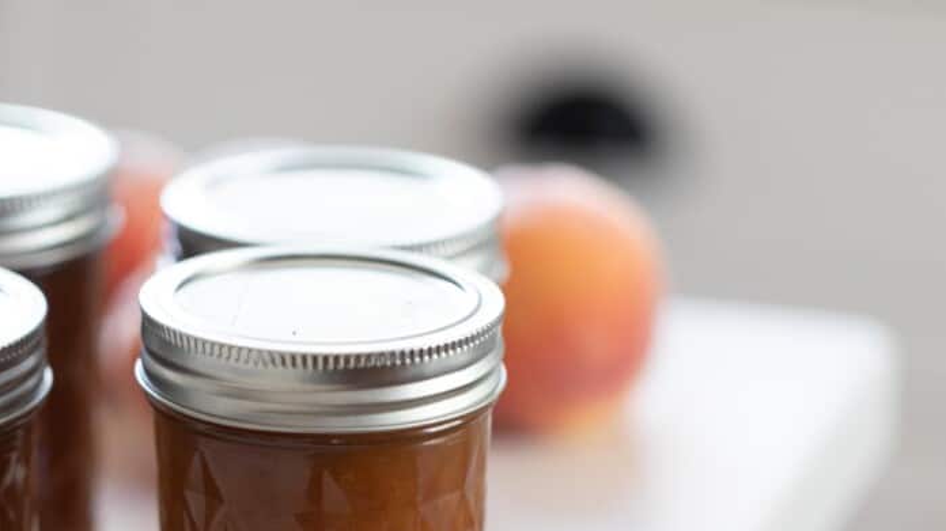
less depth (the peach located at column 574, row 298 vs the silver metal lid located at column 320, row 340) ... The silver metal lid.
farther one between the spot at column 277, row 283 and the spot at column 529, row 226 ... The spot at column 529, row 226.
the spot at column 449, row 289 observed depth ... 0.631 m.
distance camera to the spot at column 411, row 469 ... 0.604 m.
